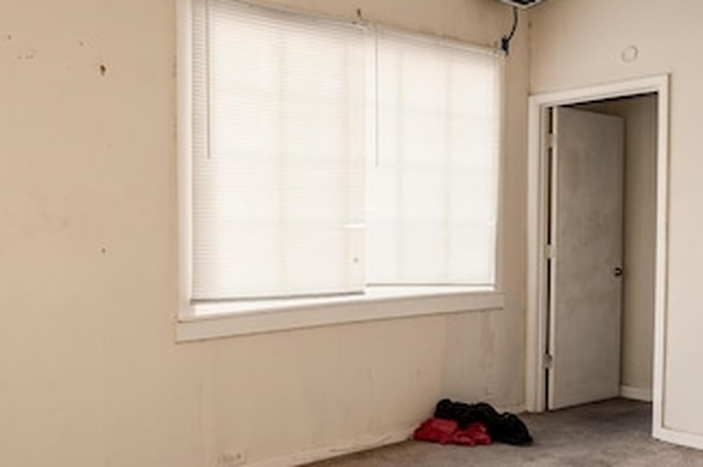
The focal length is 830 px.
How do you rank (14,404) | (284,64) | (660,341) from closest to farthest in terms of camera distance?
(14,404)
(284,64)
(660,341)

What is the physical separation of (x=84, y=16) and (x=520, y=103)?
3.23m

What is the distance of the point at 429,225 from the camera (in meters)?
5.32

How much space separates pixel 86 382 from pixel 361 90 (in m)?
2.32

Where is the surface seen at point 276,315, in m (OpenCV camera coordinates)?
(-0.41, 0.44, 4.43)

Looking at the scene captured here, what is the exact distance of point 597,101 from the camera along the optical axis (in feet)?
20.4

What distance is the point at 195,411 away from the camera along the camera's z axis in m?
4.11

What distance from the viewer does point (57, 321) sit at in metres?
3.62

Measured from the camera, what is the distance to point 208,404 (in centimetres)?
417

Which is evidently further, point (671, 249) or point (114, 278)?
point (671, 249)

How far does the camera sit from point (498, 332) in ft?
19.0

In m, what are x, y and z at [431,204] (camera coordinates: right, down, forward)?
(0.49, -0.18, 5.32)

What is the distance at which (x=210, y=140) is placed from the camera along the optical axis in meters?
4.20

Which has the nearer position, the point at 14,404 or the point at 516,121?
the point at 14,404

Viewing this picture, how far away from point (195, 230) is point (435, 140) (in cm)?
188

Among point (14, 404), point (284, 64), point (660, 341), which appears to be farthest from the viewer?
point (660, 341)

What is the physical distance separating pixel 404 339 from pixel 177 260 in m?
1.70

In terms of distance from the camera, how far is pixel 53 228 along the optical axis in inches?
142

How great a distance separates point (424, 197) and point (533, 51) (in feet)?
4.86

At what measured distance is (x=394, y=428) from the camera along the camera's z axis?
5.09m

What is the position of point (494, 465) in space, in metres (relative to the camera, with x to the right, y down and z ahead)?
(0.79, 1.29, 4.63)

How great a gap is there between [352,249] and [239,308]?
2.69 feet

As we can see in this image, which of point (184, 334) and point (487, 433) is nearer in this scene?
point (184, 334)
